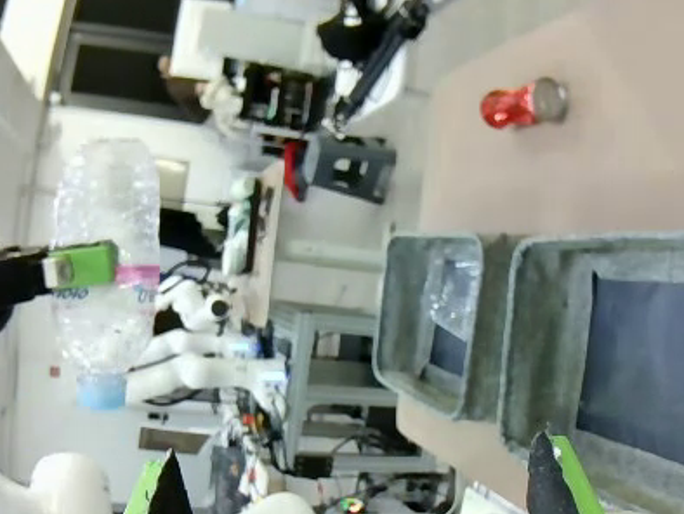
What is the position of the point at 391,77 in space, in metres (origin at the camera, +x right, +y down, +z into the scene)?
(0.136, -0.497, 1.712)

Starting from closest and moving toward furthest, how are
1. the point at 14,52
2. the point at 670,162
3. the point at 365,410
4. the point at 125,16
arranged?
the point at 670,162 → the point at 365,410 → the point at 14,52 → the point at 125,16

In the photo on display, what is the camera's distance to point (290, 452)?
2159mm

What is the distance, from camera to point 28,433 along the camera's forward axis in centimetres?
510.3

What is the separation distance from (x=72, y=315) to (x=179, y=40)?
516.8cm

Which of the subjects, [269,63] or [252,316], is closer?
[252,316]

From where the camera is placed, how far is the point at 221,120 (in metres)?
4.790

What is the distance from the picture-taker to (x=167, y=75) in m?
5.278

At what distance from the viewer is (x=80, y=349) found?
36.7 centimetres

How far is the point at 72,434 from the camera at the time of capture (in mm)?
5205

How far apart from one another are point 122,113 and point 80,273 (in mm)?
5603

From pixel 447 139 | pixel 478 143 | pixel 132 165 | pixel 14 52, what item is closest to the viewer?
pixel 132 165

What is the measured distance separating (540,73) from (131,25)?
5.513 metres

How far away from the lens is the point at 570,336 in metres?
0.631

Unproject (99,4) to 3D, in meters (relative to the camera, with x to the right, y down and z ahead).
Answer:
(-2.237, -2.378, 5.336)

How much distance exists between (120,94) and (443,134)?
5.106 m

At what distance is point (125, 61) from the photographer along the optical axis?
5449mm

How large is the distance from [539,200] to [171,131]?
5.299 metres

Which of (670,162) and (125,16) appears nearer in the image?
(670,162)

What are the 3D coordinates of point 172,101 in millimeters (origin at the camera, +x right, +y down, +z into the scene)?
(-1543, -1436, 5599)

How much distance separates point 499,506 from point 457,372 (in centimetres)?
28.1

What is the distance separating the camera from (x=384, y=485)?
2526 millimetres

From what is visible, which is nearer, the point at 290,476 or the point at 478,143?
the point at 478,143
